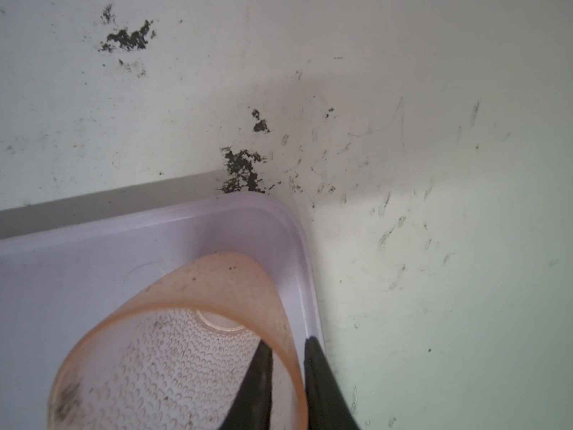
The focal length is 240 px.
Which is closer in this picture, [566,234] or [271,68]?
[271,68]

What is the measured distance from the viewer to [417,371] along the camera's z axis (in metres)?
0.168

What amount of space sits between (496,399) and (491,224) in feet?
0.405

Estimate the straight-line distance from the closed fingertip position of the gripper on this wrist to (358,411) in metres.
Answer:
0.121

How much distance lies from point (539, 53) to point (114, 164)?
256 mm

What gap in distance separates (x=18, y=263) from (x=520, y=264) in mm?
310

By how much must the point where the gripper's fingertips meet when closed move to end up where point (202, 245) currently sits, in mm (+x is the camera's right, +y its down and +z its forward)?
(-49, -32, 48)

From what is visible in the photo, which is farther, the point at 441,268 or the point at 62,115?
the point at 441,268

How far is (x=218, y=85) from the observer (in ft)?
0.438

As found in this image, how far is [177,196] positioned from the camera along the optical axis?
0.460 ft

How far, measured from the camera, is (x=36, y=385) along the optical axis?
150 mm

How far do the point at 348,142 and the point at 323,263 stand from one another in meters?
0.071

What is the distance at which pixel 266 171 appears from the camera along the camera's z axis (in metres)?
0.142

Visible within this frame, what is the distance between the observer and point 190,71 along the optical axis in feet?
0.431

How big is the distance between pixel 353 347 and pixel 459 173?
0.125 metres

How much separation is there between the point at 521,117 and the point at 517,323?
129mm

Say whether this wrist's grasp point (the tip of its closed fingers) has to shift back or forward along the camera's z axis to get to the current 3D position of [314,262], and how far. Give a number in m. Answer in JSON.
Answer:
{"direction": "forward", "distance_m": 0.058}

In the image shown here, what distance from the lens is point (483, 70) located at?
0.460 ft

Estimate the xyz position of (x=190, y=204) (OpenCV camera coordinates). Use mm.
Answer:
(-52, -6, 132)

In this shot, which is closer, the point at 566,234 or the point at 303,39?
the point at 303,39

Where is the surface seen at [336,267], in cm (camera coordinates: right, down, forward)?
(3.2, 3.1, 15.3)

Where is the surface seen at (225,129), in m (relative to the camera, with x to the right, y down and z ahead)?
(-0.034, -0.045, 0.137)

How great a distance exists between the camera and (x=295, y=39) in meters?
0.132

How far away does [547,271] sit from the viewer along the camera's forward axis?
162 mm

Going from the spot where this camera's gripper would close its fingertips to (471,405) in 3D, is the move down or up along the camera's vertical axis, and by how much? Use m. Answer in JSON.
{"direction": "down", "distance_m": 0.081}
